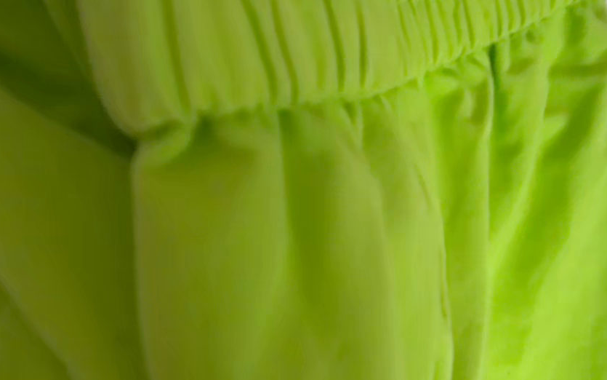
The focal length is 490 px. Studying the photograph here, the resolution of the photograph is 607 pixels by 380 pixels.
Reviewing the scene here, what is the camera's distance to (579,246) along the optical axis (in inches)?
7.08

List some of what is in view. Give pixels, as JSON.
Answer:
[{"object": "green cloth", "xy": [330, 302]}]

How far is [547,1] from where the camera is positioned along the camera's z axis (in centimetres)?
14.8

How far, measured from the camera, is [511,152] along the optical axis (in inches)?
5.99

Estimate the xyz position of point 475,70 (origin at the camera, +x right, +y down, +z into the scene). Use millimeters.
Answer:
(47, -29, 136)

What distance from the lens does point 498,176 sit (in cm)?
15.0

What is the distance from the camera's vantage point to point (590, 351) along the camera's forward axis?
187mm

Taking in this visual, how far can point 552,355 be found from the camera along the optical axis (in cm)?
17.7

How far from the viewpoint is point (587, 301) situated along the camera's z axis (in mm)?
187

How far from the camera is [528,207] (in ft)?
0.55
